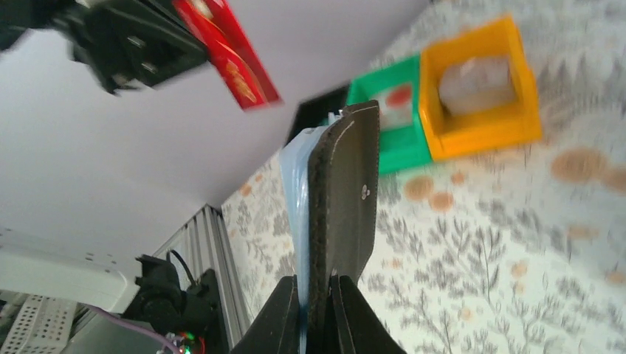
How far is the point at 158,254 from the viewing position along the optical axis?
0.765 meters

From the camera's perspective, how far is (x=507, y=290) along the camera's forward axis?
30.4cm

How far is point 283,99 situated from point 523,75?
1.583ft

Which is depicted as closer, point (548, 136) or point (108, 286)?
point (548, 136)

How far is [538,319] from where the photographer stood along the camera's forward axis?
0.278 metres

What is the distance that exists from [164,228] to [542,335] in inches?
29.22

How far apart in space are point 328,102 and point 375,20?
0.877 feet

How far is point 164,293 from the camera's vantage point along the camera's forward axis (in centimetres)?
44.1

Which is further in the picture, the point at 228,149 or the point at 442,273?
the point at 228,149

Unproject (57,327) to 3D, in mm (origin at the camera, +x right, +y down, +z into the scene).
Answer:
(-639, 369, 782)

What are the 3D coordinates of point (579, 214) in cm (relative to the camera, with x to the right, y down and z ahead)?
(25.7, 3.4, 30.4)

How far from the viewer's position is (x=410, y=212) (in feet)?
1.376

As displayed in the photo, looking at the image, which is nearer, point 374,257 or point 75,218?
point 374,257

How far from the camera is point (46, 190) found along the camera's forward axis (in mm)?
622

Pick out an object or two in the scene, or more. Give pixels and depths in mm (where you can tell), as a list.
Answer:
- card holder [344, 200]
- red card [230, 55]: 215 mm

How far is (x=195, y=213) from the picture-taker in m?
0.773

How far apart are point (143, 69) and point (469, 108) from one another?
0.407 m

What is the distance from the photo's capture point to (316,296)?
0.078 metres
